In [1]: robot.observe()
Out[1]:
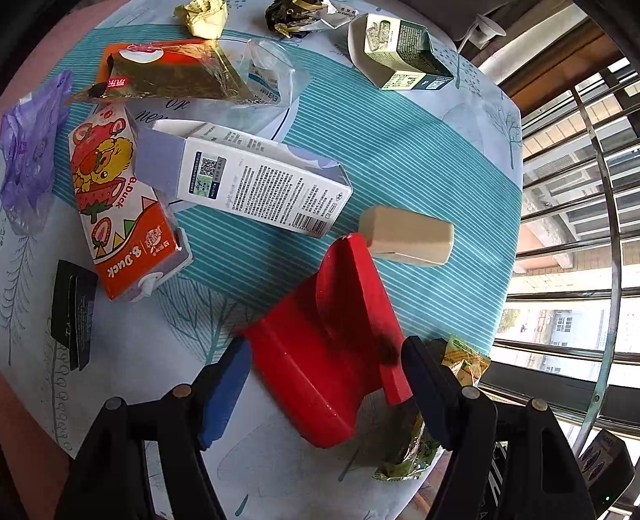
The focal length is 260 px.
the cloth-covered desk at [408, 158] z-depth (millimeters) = 189
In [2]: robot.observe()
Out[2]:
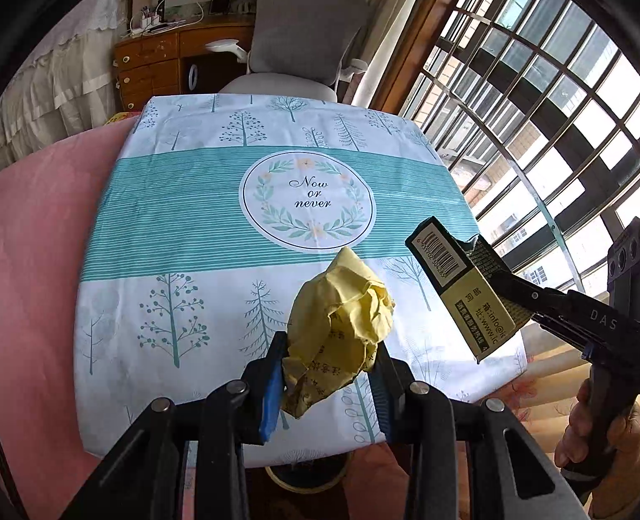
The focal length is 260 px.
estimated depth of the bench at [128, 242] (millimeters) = 262
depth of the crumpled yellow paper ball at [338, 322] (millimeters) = 89
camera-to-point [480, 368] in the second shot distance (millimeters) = 291
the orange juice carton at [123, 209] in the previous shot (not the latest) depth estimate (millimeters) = 105
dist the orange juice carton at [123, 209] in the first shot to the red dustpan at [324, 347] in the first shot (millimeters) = 134
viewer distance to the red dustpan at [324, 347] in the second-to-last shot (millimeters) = 136
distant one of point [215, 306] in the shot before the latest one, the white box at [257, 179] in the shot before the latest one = point [215, 306] in the shot before the latest one
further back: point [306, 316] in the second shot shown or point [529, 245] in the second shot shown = point [529, 245] in the second shot shown
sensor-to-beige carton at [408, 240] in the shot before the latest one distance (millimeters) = 131
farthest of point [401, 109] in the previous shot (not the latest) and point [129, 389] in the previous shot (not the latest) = point [401, 109] in the previous shot (not the latest)
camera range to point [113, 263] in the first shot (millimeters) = 102
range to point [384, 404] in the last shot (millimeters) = 75
